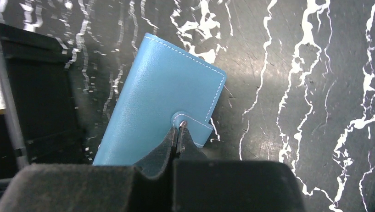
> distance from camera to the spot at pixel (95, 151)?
245 mm or so.
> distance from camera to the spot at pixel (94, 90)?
237 mm or so.
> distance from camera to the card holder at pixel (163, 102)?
147 mm or so.
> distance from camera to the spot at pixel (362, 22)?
181 mm or so.
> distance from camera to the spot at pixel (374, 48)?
181 mm or so.
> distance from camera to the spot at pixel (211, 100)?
159 mm or so.
